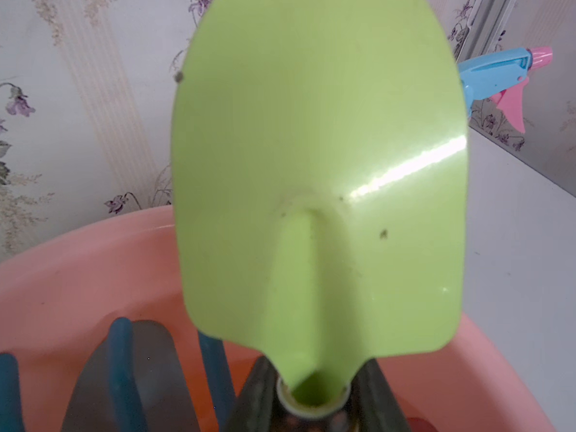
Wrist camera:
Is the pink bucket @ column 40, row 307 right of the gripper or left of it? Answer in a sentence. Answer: From the hand's current position, the pink bucket @ column 40, row 307 is to the left.
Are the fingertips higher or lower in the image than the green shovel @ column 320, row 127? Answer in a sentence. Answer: In the image, the fingertips appear lower than the green shovel @ column 320, row 127.
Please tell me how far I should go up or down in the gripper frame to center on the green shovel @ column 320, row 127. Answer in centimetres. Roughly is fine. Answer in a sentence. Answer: The gripper's vertical error to the green shovel @ column 320, row 127, expressed in its own frame, is 7 cm up.
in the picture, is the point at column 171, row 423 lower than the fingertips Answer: Yes.
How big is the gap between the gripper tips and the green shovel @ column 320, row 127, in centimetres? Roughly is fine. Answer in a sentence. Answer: The gap from the gripper tips to the green shovel @ column 320, row 127 is around 7 cm.
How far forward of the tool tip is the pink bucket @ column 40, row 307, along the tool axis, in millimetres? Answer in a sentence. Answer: Moving straight along its axis, the tool tip reaches the level of the pink bucket @ column 40, row 307 after 24 mm.
